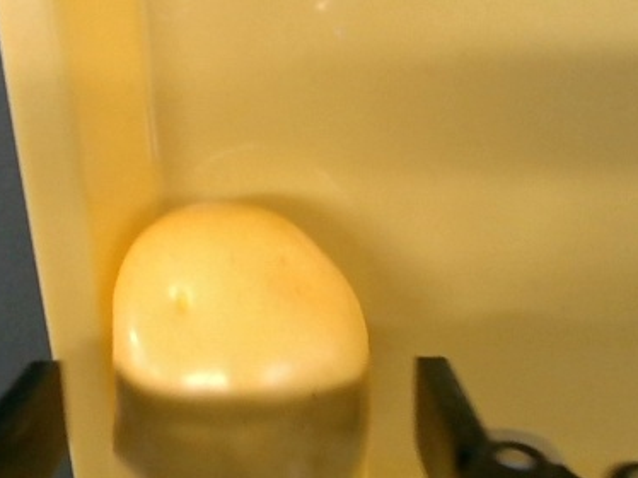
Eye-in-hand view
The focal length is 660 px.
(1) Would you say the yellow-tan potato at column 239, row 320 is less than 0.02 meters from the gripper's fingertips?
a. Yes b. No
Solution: b. No
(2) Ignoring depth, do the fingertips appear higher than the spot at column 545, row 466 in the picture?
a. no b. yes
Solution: b. yes
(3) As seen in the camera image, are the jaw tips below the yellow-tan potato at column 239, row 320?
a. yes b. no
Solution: a. yes
